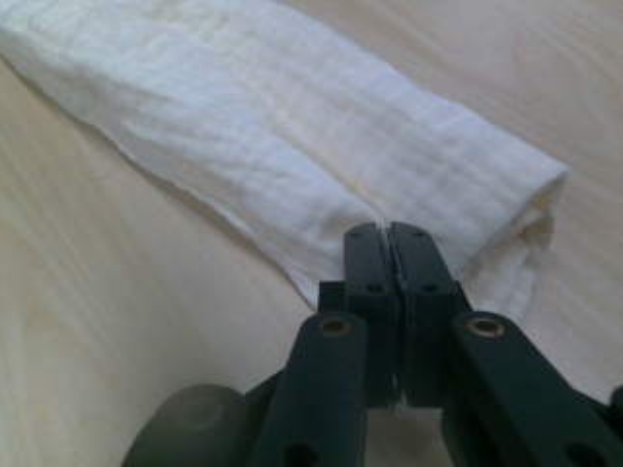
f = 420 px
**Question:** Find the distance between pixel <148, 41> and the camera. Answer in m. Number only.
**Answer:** 0.165

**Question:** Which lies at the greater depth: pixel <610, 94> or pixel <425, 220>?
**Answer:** pixel <610, 94>

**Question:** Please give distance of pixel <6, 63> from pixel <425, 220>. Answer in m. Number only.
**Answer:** 0.188

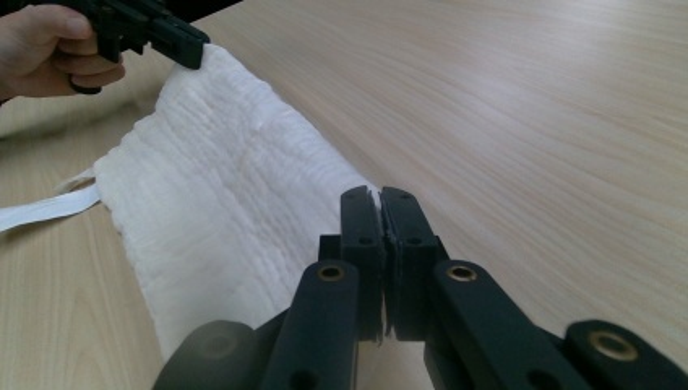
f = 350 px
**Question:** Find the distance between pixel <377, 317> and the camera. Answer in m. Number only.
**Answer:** 0.079

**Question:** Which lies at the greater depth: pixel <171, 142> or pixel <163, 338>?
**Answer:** pixel <171, 142>

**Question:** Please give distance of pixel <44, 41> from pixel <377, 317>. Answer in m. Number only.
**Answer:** 0.340

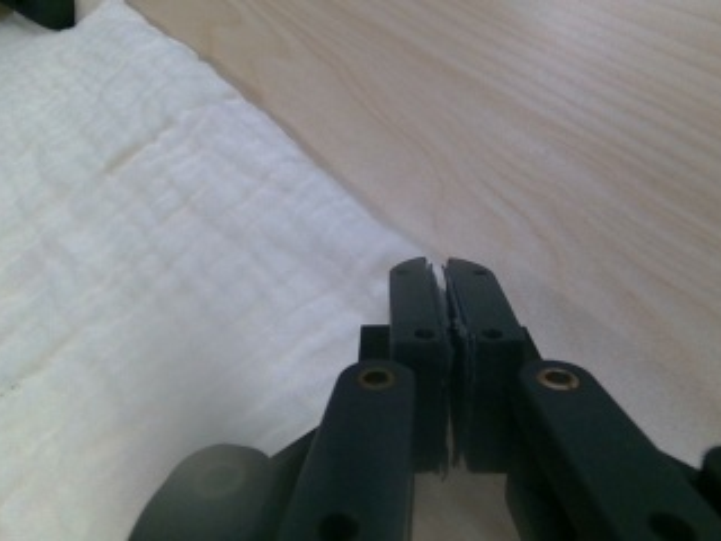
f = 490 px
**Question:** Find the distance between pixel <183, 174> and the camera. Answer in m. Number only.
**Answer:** 0.162

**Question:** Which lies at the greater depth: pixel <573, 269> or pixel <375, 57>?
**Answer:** pixel <375, 57>

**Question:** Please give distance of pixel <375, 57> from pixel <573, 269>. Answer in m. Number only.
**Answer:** 0.106

